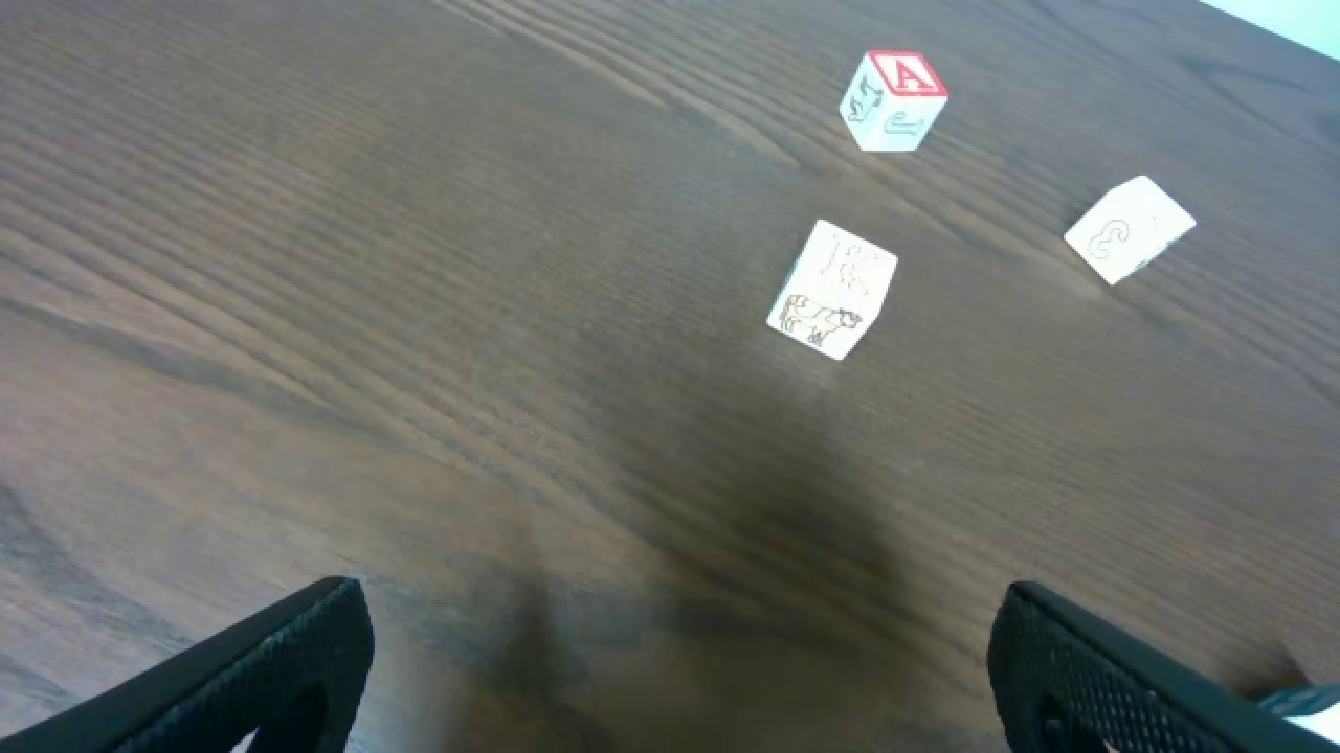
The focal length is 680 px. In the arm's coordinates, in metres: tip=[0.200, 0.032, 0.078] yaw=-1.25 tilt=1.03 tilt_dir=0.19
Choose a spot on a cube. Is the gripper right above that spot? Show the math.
Cube: pixel (830, 302)
Where the gripper would land: (590, 696)
Error right in the picture ≈ 0.065 m
Error up in the picture ≈ 0.115 m
Picture right, in the arm's axes = (cos(yaw), sin(yaw)) = (cos(-1.25), sin(-1.25)) = (0.315, -0.949)
Picture up, in the arm's axes = (-sin(yaw), cos(yaw)) = (0.949, 0.315)
Move = error right × picture right + error up × picture up = 0.065 × (0.315, -0.949) + 0.115 × (0.949, 0.315) = (0.130, -0.025) m
Goal = tip + move = (0.200, 0.032) + (0.130, -0.025) = (0.330, 0.007) m
Length of the move = √(0.130² + (-0.025)²) = 0.132 m
Lined up (within 0.02 m)? 0.132 ≥ 0.02, so no
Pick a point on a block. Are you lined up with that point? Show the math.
Block: pixel (895, 97)
Where the gripper would land: (590, 696)
Error right in the picture ≈ 0.104 m
Error up in the picture ≈ 0.226 m
Picture right, in the arm's axes = (cos(yaw), sin(yaw)) = (cos(-1.25), sin(-1.25)) = (0.315, -0.949)
Picture up, in the arm's axes = (-sin(yaw), cos(yaw)) = (0.949, 0.315)
Move = error right × picture right + error up × picture up = 0.104 × (0.315, -0.949) + 0.226 × (0.949, 0.315) = (0.247, -0.028) m
Goal = tip + move = (0.200, 0.032) + (0.247, -0.028) = (0.447, 0.004) m
Length of the move = √(0.247² + (-0.028)²) = 0.249 m
Lined up (within 0.02 m)? 0.249 ≥ 0.02, so no
